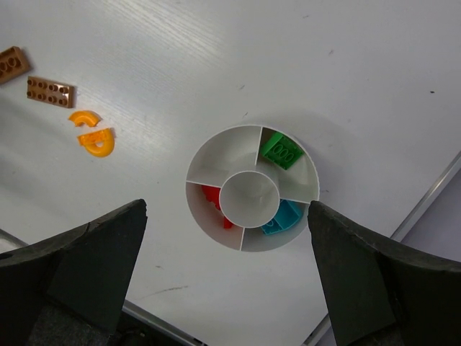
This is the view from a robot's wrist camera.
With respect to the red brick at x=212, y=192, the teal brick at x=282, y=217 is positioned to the right in the frame.
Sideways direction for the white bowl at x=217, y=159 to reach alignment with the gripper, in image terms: right.
